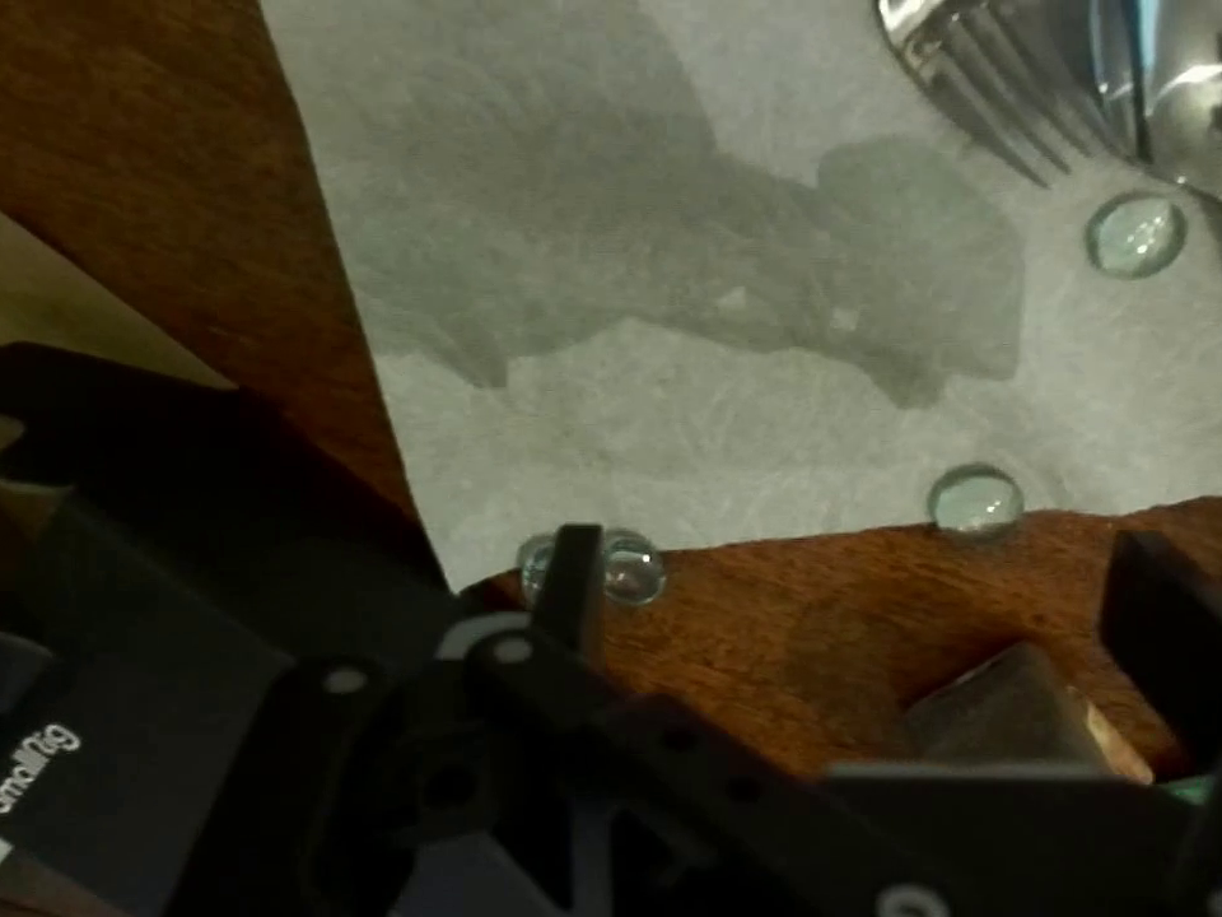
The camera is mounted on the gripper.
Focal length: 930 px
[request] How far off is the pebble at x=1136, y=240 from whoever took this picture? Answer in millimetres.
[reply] 203 millimetres
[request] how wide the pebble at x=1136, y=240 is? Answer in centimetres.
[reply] 2.1 centimetres
